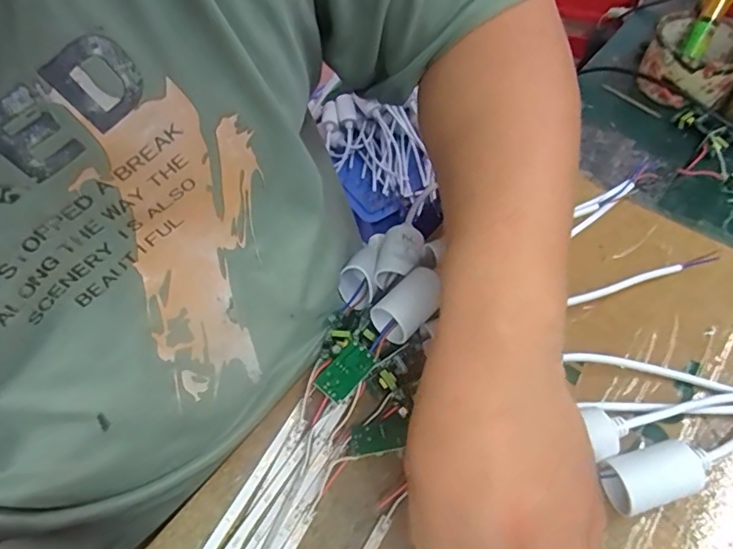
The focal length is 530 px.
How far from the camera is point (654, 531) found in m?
0.28

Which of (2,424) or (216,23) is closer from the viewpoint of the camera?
(216,23)

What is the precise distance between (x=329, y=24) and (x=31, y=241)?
18.6cm

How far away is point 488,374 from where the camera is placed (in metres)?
0.23

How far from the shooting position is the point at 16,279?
226 mm

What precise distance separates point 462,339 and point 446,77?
0.15m

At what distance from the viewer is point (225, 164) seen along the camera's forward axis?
0.819 ft

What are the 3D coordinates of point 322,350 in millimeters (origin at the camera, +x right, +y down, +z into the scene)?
(-27, 48, 333)

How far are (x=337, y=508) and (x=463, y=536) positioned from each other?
0.326 ft

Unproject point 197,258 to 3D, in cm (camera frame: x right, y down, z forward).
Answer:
(-8.7, -0.8, 27.4)

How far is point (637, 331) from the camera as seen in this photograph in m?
0.34

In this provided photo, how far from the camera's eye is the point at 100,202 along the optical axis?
9.08 inches

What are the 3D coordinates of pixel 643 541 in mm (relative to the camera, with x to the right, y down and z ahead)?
(142, 137, 273)

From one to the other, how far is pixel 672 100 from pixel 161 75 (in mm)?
428

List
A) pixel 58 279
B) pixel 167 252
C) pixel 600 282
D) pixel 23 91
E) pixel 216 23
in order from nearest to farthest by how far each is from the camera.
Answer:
pixel 23 91, pixel 216 23, pixel 58 279, pixel 167 252, pixel 600 282

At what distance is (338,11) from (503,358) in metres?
0.20

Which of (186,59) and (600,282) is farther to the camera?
(600,282)

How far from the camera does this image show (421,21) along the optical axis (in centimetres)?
28.6

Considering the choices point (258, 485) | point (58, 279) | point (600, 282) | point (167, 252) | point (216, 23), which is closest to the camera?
point (216, 23)

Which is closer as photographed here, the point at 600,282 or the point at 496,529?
the point at 496,529

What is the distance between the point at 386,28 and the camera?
0.29 meters

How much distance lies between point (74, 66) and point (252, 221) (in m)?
0.11

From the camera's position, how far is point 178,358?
0.28 m
